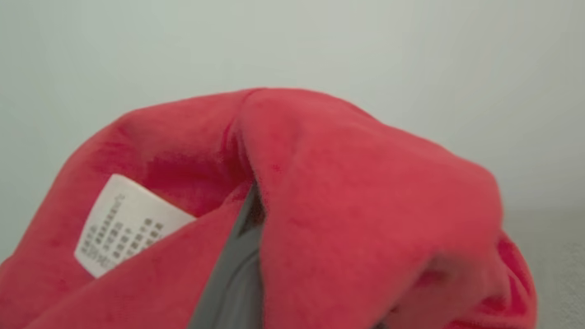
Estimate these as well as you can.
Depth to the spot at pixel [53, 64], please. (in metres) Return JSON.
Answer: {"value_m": 0.635}
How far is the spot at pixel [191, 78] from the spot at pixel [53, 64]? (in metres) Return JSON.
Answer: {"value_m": 0.217}
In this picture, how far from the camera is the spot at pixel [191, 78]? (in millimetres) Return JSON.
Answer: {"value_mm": 656}
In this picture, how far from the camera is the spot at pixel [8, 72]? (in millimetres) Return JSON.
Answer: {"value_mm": 636}
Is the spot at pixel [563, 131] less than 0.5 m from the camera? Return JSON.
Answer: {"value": false}
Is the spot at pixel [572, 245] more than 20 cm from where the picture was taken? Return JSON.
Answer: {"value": true}
